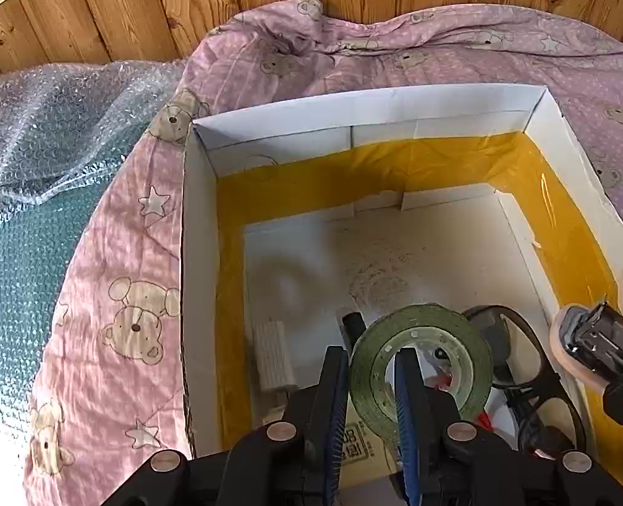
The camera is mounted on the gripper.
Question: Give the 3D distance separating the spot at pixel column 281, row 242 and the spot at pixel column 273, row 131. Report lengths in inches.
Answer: 3.9 inches

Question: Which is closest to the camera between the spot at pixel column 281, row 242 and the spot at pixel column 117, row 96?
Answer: the spot at pixel column 281, row 242

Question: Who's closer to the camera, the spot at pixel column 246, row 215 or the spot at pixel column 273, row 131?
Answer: the spot at pixel column 273, row 131

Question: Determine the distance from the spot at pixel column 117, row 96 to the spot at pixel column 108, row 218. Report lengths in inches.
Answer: 6.9 inches

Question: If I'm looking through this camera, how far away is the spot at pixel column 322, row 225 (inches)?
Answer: 11.6 inches

